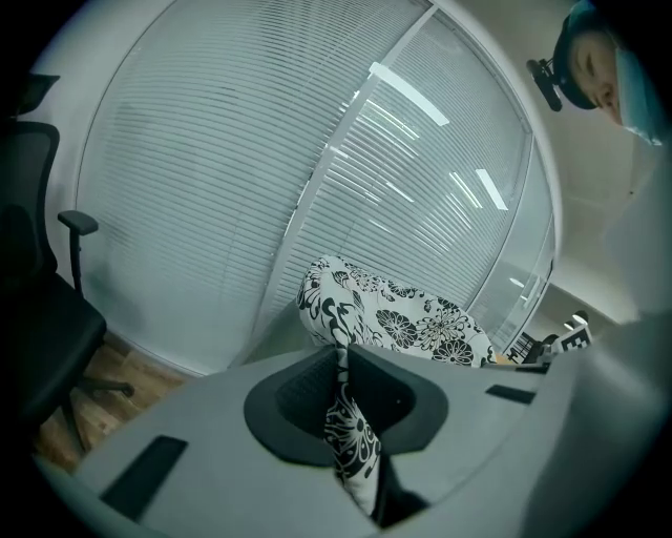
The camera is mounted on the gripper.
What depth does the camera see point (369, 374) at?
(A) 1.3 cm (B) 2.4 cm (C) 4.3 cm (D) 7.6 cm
(D) 7.6 cm
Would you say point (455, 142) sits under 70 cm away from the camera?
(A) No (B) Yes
(B) Yes
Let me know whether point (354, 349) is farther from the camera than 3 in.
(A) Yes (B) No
(A) Yes
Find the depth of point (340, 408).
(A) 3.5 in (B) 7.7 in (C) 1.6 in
(A) 3.5 in
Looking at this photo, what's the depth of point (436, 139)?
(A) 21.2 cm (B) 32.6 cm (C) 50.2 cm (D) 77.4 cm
(B) 32.6 cm
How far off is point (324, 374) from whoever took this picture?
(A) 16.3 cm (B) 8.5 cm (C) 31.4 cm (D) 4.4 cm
(B) 8.5 cm
